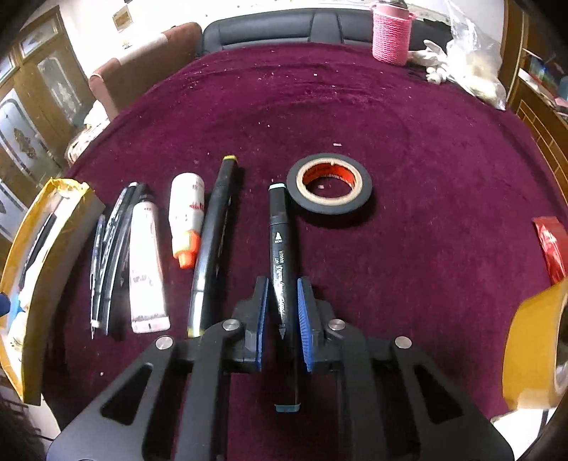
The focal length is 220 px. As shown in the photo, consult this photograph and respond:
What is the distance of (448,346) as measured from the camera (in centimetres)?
9.1

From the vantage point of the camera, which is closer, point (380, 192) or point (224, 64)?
point (380, 192)

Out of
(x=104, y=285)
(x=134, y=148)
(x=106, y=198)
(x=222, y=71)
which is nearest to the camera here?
(x=104, y=285)

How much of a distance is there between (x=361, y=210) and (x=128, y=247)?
0.182 metres

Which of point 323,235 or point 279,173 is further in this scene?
point 279,173

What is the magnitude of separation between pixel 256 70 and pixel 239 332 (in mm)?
420

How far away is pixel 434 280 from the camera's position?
0.114m

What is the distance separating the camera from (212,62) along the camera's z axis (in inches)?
16.46

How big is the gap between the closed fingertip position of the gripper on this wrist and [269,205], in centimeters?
5.8

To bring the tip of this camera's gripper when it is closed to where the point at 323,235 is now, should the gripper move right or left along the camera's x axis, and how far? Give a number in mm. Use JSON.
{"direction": "right", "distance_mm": 27}

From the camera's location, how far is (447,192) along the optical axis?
0.472ft

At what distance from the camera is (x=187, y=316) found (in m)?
0.125

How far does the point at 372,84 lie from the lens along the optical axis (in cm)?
24.8

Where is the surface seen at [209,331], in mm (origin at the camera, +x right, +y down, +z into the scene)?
(-27, 38, 74)

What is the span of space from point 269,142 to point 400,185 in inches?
4.91

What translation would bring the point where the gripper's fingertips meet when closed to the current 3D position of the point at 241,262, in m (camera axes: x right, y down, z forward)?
(-0.026, -0.017, 0.011)

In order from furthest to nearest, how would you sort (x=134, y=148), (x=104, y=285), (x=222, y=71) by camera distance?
1. (x=222, y=71)
2. (x=134, y=148)
3. (x=104, y=285)

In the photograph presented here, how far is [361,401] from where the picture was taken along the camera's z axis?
0.142 ft

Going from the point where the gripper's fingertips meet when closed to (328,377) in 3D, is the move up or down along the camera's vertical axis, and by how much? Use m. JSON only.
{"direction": "down", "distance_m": 0.043}

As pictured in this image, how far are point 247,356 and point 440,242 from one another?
0.466ft

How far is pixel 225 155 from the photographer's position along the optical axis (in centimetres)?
19.7

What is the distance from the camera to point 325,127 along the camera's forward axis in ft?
0.654

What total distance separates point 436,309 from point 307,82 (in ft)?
1.044

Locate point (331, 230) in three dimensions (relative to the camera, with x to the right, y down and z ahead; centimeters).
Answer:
(3.3, -0.1, 14.3)

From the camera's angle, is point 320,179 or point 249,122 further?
point 249,122

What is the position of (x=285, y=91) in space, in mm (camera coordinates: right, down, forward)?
(7, -191, 255)

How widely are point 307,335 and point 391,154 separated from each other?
0.171 meters
